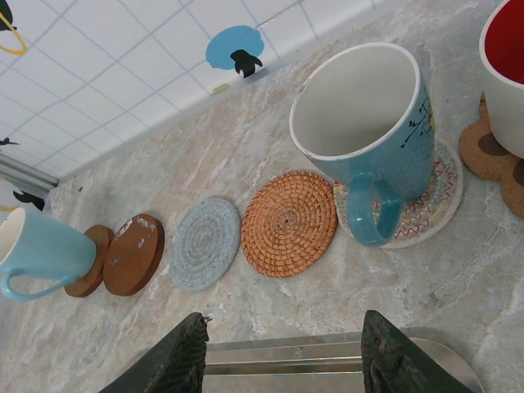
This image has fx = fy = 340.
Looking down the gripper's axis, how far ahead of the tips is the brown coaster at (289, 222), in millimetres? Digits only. 214
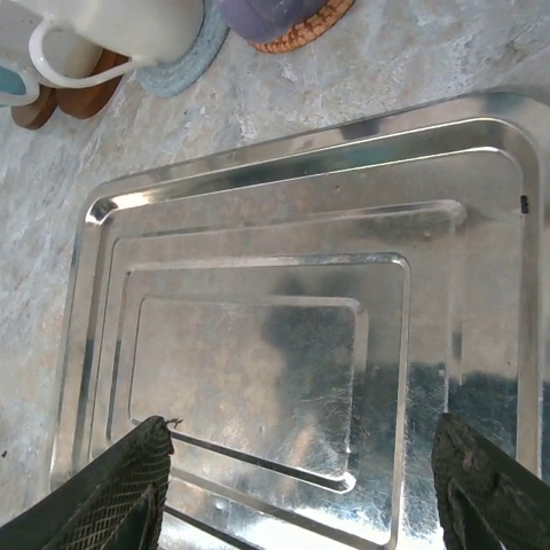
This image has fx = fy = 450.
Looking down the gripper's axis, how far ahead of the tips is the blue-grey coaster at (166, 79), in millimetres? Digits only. 287
